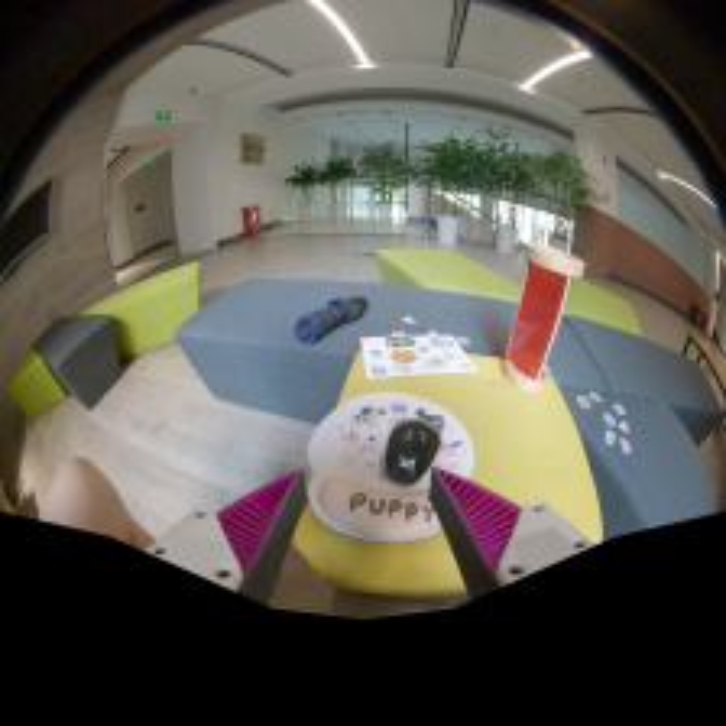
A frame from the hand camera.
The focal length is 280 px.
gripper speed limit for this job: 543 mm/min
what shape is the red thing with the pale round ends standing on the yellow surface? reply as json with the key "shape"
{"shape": "cylinder"}

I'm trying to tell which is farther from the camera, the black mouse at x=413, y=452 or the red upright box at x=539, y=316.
The red upright box.

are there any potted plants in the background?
yes, there are several tall potted plants in the background.

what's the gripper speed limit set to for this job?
the gripper speed limit is 543 mm/min.

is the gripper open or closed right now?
it's open

